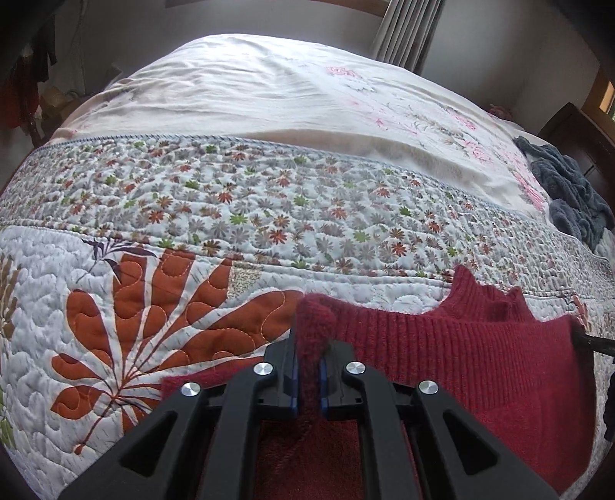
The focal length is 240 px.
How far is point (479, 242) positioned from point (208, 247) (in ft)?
0.96

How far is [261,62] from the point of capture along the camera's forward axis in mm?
432

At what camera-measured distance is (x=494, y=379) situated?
0.373 ft

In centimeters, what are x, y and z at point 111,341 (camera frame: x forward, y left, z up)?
(9.7, 11.5, -4.7)

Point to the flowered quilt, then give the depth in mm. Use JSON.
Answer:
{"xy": [173, 300], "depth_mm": 128}

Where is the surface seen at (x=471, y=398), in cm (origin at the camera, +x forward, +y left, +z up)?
(10.8, -10.7, -8.9)

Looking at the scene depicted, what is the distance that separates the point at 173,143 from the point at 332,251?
216mm

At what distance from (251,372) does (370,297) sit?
0.358 ft

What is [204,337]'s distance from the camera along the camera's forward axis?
4.83 inches

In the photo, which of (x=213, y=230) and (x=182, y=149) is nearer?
(x=213, y=230)

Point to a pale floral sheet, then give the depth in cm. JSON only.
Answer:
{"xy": [288, 96], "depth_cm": 33.9}

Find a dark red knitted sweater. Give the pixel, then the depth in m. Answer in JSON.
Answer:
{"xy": [480, 346], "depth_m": 0.127}

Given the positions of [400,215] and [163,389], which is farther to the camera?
[400,215]

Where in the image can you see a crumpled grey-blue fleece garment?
(568,192)

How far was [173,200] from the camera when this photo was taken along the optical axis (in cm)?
16.8

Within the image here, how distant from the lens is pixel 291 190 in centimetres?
20.7

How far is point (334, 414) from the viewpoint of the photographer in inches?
2.62

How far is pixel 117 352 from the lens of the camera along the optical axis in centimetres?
9.6

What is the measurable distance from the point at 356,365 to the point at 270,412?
36mm

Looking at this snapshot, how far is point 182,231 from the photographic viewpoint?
0.16 meters

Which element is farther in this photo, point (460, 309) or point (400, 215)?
point (400, 215)
